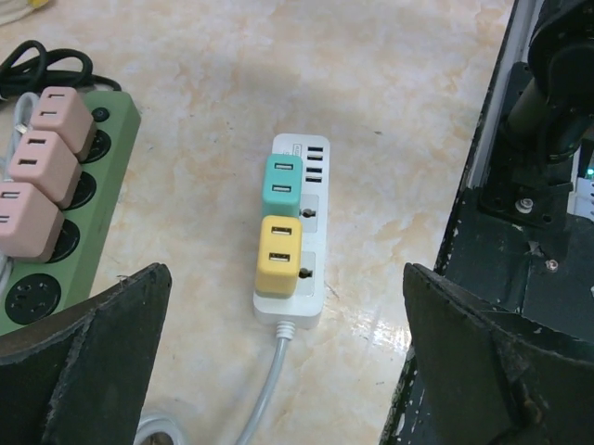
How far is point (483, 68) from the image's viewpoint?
0.439m

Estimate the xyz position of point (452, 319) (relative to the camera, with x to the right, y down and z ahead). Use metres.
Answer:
(0.041, 0.025, 0.106)

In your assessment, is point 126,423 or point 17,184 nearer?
point 126,423

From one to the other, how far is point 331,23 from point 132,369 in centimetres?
45.7

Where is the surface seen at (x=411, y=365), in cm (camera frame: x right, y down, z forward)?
(8.2, 10.2, 28.8)

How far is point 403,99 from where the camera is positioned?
16.22 inches

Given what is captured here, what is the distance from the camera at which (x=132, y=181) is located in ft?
1.153

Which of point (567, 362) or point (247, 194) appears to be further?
point (247, 194)

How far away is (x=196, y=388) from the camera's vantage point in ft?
0.893

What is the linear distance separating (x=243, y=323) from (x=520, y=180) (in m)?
0.265

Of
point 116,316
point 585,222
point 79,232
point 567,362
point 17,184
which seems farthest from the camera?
point 585,222

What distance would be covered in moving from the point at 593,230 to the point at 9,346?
0.401 meters

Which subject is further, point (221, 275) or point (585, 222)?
point (585, 222)

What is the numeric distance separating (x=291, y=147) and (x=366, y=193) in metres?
0.077

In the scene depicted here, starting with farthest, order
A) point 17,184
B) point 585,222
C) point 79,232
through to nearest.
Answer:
point 585,222 → point 79,232 → point 17,184

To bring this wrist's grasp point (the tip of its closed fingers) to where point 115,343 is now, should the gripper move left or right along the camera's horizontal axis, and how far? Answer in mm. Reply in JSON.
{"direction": "left", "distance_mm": 42}

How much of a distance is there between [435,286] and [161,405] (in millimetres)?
224

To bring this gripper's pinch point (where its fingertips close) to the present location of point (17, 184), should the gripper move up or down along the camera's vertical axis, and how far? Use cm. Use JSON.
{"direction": "up", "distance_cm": 4.4}

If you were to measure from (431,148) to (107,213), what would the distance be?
0.970 ft

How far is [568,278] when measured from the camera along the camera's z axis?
1.032 ft

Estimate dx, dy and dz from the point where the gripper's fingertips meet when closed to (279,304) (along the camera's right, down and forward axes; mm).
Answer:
(-7, 36, 122)

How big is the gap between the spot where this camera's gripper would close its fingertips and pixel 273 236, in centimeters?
9.7

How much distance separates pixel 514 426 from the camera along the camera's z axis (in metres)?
0.078

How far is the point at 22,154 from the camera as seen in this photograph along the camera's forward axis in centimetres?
26.7

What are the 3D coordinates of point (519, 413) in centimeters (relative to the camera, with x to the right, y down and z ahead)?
(4.2, 3.6, 7.7)

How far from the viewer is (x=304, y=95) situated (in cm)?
40.9

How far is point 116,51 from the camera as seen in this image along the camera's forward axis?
0.433 metres
